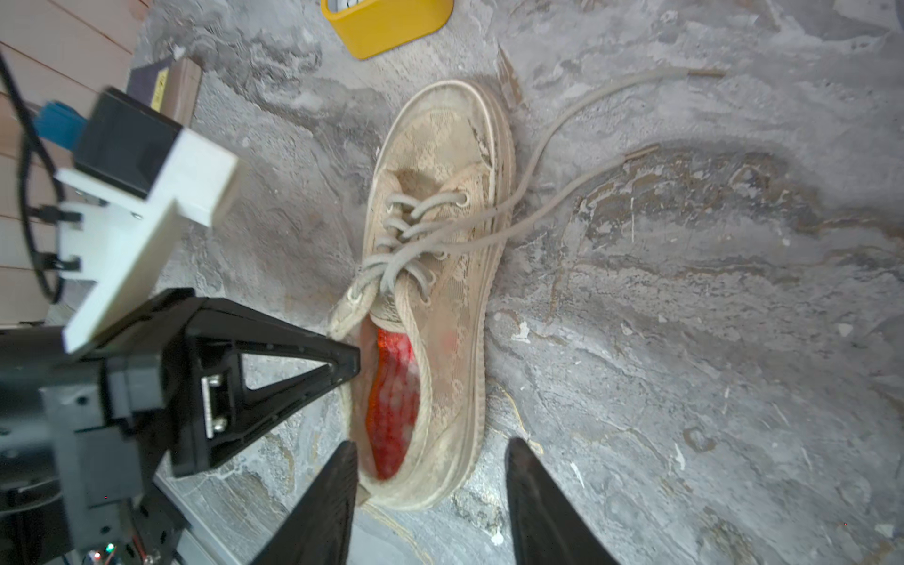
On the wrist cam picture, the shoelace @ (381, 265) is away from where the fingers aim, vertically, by 0.022 m up.
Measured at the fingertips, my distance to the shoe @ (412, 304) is 0.073 m.
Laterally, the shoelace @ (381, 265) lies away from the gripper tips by 0.028 m to the left.
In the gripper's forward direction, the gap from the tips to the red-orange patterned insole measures 0.074 m.
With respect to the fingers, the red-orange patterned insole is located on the left.
